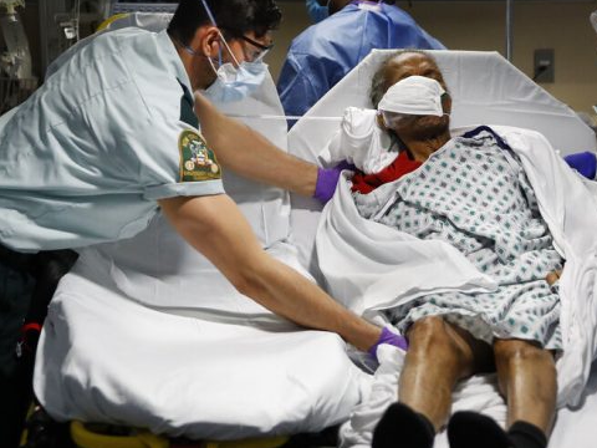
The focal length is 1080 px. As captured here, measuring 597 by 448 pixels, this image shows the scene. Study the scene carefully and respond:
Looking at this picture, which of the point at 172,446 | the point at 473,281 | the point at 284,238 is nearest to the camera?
the point at 172,446

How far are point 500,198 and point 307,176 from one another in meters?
0.51

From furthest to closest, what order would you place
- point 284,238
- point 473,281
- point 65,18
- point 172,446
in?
point 65,18 > point 284,238 > point 473,281 > point 172,446

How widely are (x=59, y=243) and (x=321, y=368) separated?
688 mm

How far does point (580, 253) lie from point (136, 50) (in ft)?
3.74

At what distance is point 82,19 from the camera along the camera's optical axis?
371 centimetres

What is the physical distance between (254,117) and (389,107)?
36 centimetres

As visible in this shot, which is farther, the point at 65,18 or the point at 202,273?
the point at 65,18

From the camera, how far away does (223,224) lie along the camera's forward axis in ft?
7.41

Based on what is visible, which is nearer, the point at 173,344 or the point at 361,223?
the point at 173,344

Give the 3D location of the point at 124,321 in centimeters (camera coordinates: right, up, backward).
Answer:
(-36, -20, -227)

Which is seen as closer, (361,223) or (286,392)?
(286,392)

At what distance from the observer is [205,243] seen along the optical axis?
7.50ft

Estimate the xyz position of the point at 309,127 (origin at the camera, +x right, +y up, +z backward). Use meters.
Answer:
(0.03, 0.26, -2.89)

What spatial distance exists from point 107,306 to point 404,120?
0.94 metres

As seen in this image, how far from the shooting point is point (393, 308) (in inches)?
94.1

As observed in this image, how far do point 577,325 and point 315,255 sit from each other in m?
0.75

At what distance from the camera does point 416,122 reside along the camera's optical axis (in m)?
2.80

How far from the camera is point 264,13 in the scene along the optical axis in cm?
247

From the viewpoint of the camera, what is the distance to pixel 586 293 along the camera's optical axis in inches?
92.1

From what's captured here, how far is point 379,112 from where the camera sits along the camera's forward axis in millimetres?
2826

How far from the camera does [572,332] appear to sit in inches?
87.8

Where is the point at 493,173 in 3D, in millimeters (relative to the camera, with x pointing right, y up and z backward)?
(488, 126, -2678)
